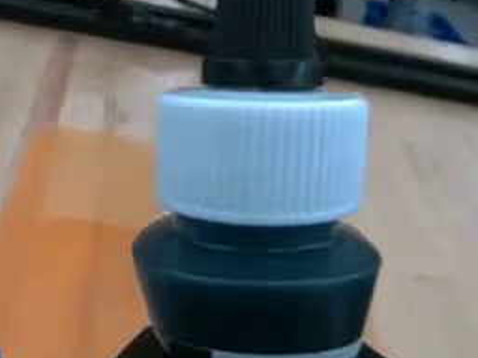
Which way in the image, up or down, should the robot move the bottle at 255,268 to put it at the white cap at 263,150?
up

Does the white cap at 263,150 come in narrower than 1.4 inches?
Yes.

